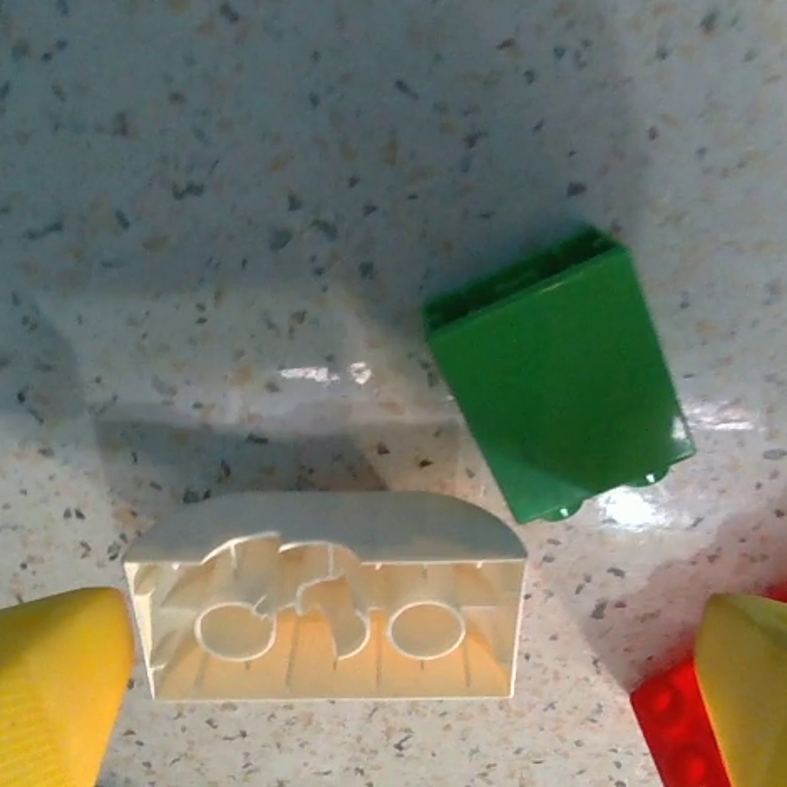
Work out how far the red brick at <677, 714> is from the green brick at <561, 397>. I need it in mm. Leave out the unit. 80
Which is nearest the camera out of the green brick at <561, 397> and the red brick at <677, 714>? green brick
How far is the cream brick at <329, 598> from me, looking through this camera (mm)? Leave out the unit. 117
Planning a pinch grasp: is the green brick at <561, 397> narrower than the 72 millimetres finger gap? Yes
